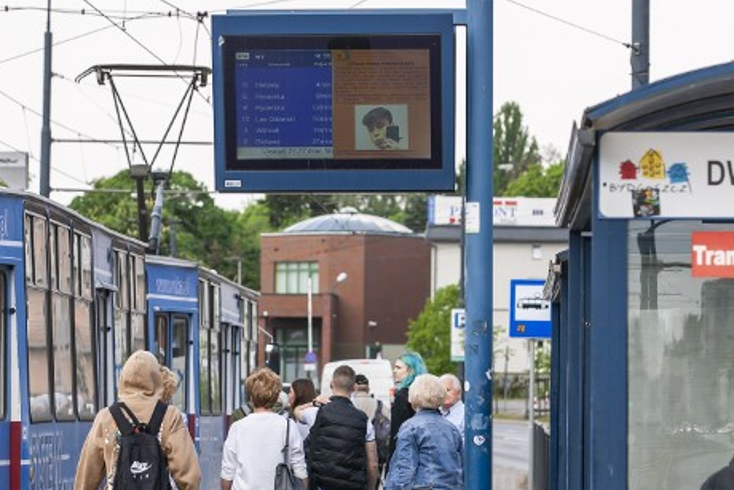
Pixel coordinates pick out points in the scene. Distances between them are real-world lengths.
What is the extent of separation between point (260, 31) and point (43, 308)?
3.61 meters

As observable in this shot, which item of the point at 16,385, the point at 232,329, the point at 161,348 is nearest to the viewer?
the point at 16,385

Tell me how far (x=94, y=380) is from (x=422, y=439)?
9.68 ft

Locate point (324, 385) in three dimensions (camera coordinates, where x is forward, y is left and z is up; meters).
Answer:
(44.64, 0.96, -3.18)

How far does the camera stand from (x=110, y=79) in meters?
21.9

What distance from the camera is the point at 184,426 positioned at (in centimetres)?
1004

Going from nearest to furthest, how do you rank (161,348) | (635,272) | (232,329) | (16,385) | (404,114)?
(635,272) → (404,114) → (16,385) → (161,348) → (232,329)

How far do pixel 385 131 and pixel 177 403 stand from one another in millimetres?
11224

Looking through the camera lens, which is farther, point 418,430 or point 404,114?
point 418,430

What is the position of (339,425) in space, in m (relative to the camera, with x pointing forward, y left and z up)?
(13.55, 0.19, -1.24)

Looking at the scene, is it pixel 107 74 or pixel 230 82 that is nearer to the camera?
pixel 230 82

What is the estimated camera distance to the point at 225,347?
24.4 meters

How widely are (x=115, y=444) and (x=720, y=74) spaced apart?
3.77 metres

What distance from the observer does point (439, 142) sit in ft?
31.4

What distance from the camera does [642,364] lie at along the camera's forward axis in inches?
310

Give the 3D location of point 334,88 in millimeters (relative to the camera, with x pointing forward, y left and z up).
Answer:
(9901, 164, 784)

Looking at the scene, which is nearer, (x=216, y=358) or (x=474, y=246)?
(x=474, y=246)

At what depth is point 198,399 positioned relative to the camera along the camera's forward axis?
2141 cm

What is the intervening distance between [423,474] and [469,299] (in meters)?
4.17

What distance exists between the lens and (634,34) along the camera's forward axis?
17.2m

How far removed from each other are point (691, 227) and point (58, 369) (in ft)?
20.5

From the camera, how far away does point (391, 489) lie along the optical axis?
1288 cm

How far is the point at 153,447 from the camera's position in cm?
982
